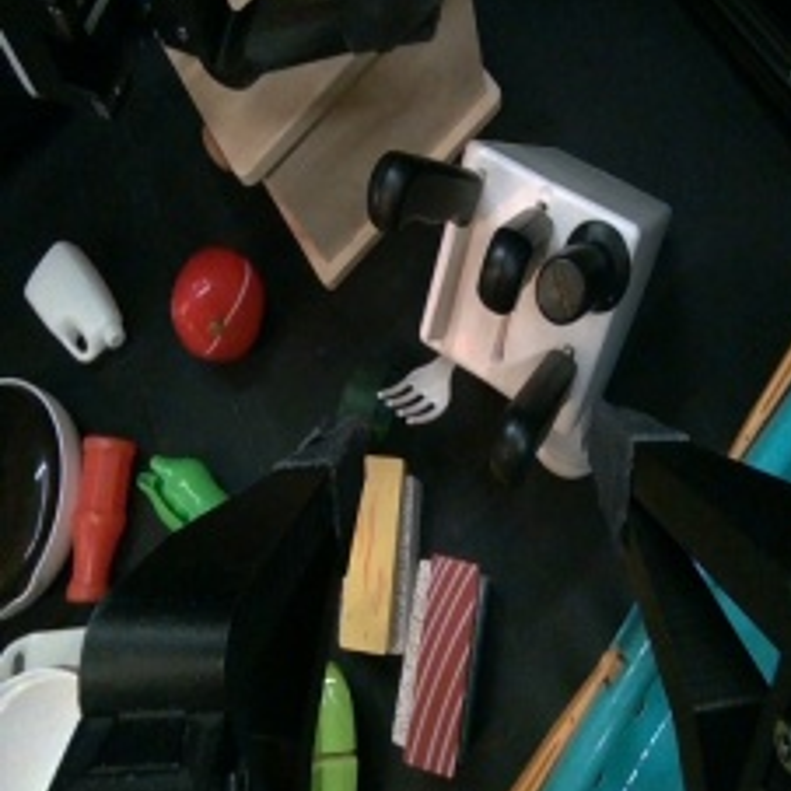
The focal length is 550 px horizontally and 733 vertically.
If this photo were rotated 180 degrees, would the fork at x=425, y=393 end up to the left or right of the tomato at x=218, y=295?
left
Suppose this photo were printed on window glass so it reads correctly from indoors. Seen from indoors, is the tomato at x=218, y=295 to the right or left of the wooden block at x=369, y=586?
left
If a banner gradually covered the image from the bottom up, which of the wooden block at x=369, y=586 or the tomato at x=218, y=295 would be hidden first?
the wooden block
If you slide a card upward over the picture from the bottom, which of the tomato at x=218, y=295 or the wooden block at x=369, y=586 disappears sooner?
the wooden block
